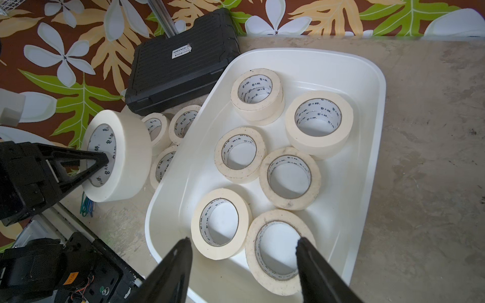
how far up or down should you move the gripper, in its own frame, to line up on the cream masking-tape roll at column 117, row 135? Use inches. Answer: Around 0.3 in up, I think.
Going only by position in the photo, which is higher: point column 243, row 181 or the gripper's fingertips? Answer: Point column 243, row 181 is higher in the photo.
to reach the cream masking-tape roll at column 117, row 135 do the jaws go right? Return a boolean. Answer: False
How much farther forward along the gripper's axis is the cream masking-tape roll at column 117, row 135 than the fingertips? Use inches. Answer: 5.5 in.
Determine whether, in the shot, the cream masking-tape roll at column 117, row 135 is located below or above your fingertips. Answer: The cream masking-tape roll at column 117, row 135 appears above the fingertips in the shot.
